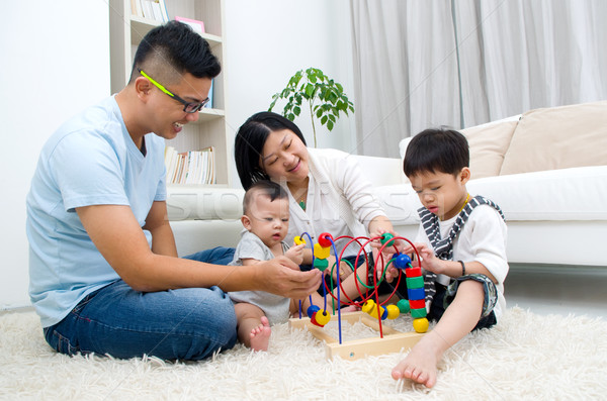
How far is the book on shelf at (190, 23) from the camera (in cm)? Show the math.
Opposite edges: (175, 17), (205, 33)
Actual span ≈ 19.7 cm
Span in pixels = √((205 - 175)² + (33 - 17)²) = 34 px
Focal length ≈ 430 px
Depth = focal length × actual span / span in pixels = 430 × 19.7 / 34 = 249.1 cm
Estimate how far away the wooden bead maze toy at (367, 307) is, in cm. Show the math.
Opposite edges: (314, 262), (425, 305)
Actual span ≈ 24.8 cm
Span in pixels = √((425 - 314)² + (305 - 262)²) = 119 px
Depth = focal length × actual span / span in pixels = 430 × 24.8 / 119 = 89.6 cm
